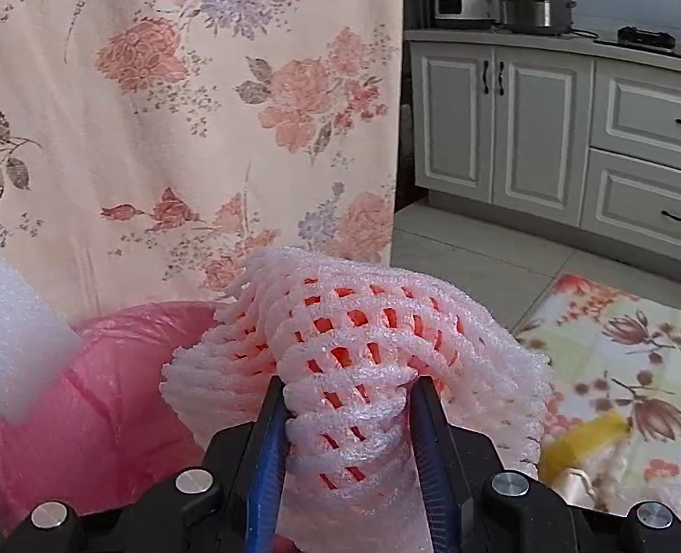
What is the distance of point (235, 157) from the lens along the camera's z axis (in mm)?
487

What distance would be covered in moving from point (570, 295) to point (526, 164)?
4.494ft

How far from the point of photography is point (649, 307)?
0.433 metres

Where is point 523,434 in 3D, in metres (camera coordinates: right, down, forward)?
(0.052, 0.045, 0.125)

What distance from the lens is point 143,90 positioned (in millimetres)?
386

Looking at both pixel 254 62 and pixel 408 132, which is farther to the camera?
pixel 408 132

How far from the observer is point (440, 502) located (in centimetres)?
7.9

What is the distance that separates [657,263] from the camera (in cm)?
147.6

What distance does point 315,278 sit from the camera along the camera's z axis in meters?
0.128

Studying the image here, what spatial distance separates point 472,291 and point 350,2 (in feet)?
3.867

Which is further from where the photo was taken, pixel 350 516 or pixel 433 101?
pixel 433 101

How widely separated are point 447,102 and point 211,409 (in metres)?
1.867

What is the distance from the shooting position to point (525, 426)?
0.412 feet

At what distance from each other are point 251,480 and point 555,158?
176.6 centimetres

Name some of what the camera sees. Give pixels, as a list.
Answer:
- foam fruit net [346,338]

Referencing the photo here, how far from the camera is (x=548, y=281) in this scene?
1.557 meters

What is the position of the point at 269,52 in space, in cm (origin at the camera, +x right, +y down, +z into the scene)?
(-7.8, -24.5, 48.4)

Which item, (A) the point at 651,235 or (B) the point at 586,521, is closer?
(B) the point at 586,521
